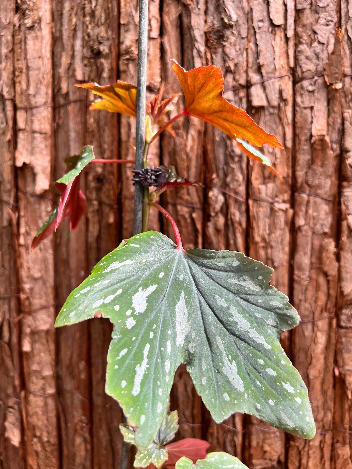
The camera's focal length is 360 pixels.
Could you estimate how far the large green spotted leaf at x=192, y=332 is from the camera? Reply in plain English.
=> By my estimate, the large green spotted leaf at x=192, y=332 is 20.4 cm from the camera.
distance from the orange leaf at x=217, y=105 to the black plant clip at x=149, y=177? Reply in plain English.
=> Straight-line distance, the orange leaf at x=217, y=105 to the black plant clip at x=149, y=177: 6.0 cm.
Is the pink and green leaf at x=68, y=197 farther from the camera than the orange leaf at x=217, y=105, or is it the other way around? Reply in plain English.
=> Out of the pink and green leaf at x=68, y=197 and the orange leaf at x=217, y=105, the one further from the camera is the pink and green leaf.
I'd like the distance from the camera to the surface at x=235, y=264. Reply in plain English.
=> The scene depth at the surface at x=235, y=264 is 21.9 cm.
